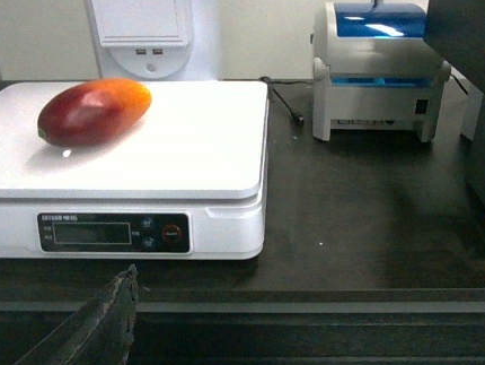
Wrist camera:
For the next grasp on the mango, shift left or shift right? Reply in plain English. To grasp the mango, the jaws have to slide left.
please estimate depth for the mango
Reply in plain English. The mango lies at roughly 42.0 centimetres from the camera.
